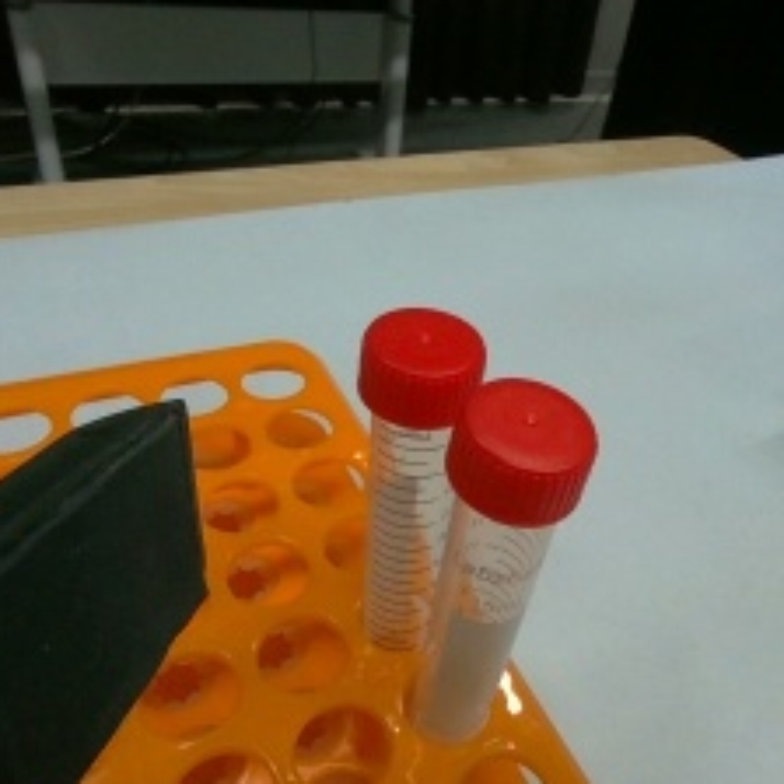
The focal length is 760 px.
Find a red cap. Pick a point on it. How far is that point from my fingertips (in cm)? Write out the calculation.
Where the fingertips would meet: pixel (562, 454), depth ≈ 11.4 cm
Red cap: pixel (526, 442), depth ≈ 10.6 cm
Ahead = object depth - fingertip depth = 10.6 - 11.4 = -0.8 cm
Right of the fingertips ≈ -0.6 cm
Down from the fingertips ≈ -0.2 cm
Total distance = √(ahead² + right² + down²) = √((-0.8)² + (-0.6)² + (-0.2)²) = 1.0 cm
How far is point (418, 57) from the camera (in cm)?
226.0
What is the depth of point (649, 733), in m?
0.21
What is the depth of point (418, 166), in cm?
54.0
